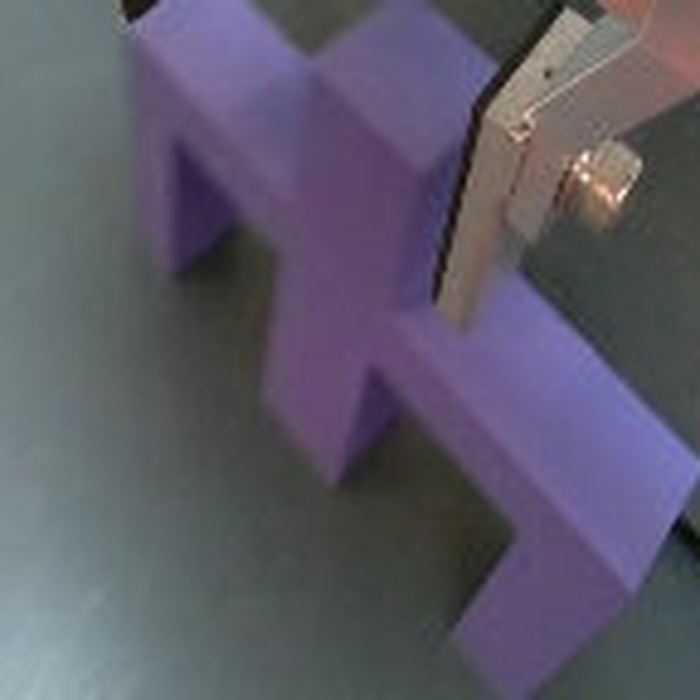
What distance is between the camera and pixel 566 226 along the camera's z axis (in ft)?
0.784

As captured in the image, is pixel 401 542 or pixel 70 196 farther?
pixel 70 196

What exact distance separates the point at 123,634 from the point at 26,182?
0.405 ft

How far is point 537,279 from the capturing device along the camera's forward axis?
243 millimetres

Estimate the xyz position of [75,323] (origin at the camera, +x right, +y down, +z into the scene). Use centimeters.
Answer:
(-8.6, -0.6, 22.9)

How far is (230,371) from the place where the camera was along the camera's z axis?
0.765ft

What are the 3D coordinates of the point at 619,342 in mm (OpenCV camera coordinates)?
(79, -2, 236)

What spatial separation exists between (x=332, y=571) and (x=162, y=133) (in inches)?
4.03

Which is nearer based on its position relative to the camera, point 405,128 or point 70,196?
point 405,128

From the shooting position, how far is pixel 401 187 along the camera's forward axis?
0.147 metres

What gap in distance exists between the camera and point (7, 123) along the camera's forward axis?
0.256 m

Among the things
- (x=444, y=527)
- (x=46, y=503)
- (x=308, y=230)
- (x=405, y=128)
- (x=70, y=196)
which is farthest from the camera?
(x=70, y=196)

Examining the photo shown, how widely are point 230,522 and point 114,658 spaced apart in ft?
0.135

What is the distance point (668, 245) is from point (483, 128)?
133mm

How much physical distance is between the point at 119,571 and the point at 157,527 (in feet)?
0.045

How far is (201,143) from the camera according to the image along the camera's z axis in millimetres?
192

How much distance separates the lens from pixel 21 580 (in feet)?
0.637

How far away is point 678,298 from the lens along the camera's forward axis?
0.230m

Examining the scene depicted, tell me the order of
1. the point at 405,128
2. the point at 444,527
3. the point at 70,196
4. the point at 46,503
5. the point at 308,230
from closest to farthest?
the point at 405,128 < the point at 308,230 < the point at 46,503 < the point at 444,527 < the point at 70,196

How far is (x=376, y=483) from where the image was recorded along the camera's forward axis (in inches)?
8.96

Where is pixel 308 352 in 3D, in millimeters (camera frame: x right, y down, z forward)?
(-11, 0, 200)

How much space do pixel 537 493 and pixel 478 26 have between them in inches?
5.12

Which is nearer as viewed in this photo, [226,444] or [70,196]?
[226,444]
